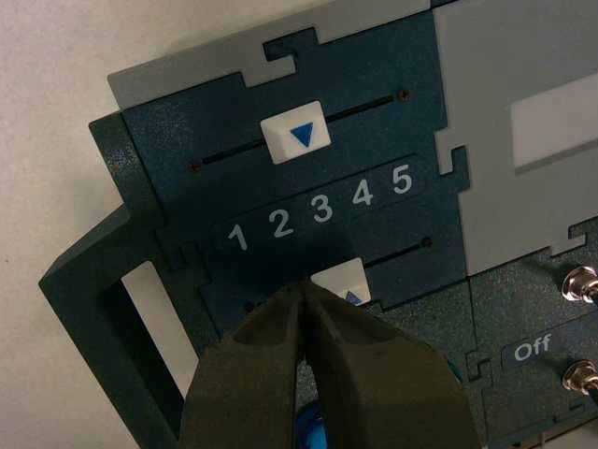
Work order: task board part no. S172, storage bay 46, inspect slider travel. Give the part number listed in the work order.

The part number listed is S172.

The dark slider panel located at column 189, row 202 to the spot at pixel column 181, row 373, how far?

Around 0.162 metres, point to point.

Checking: how far is the spot at pixel column 247, row 249 from my camera right now?

Around 0.137 metres.

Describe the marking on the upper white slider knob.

It has a solid blue triangle pointing down toward the row of numbers.

Give the depth of the dark slider panel located at column 189, row 202 relative to the camera.

It's about 0.127 metres away.

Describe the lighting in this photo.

The lighting is fairly dim, leaving the gripper and the lower part of the scene in shadow.

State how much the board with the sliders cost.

Can't tell from the photo.

